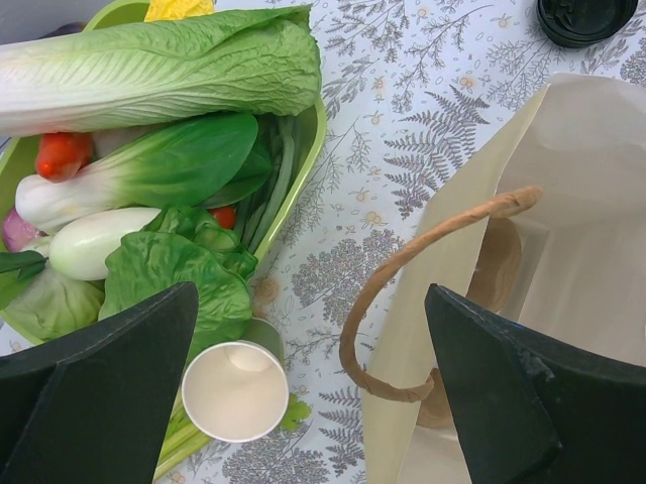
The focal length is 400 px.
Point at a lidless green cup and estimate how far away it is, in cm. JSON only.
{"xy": [234, 383], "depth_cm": 39.2}
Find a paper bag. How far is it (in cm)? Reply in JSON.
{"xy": [575, 141], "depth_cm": 20.4}
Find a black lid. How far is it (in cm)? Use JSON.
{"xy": [575, 24], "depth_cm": 41.3}
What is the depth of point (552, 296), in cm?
32.2
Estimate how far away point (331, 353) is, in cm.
43.1
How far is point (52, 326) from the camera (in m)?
0.363
